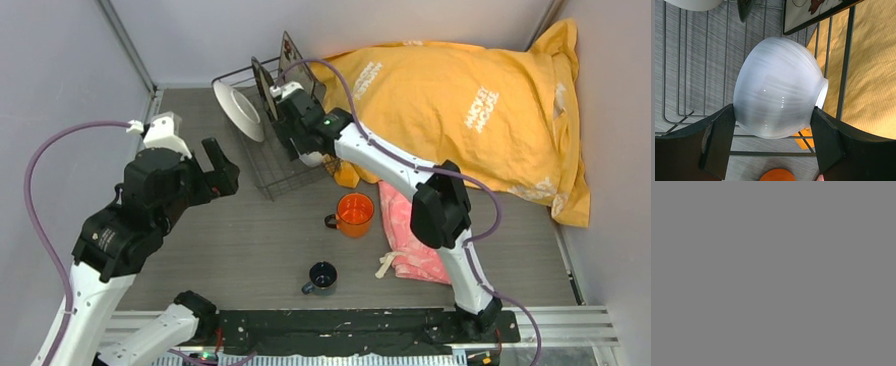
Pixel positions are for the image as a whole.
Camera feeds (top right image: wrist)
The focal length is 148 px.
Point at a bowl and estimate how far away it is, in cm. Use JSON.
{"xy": [775, 98], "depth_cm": 12.0}
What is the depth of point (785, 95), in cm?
12.1
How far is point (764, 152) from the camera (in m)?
0.176
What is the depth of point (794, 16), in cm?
22.4
